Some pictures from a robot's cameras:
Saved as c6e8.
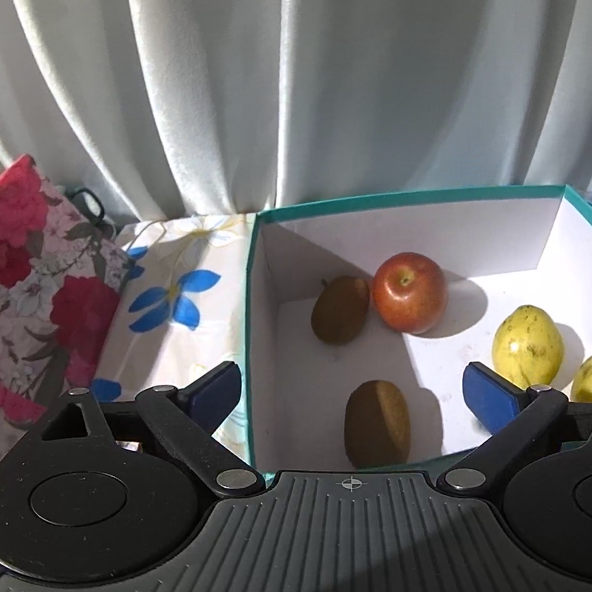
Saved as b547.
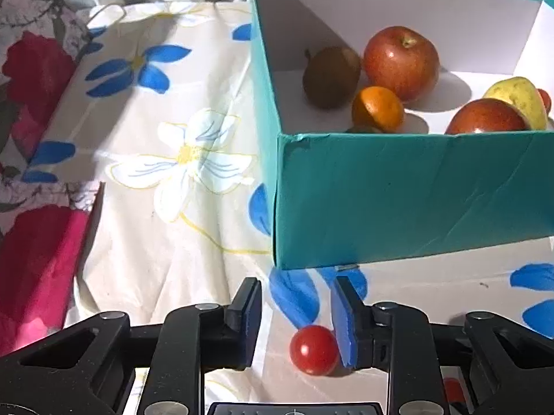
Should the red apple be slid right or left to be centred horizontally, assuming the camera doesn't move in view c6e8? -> left
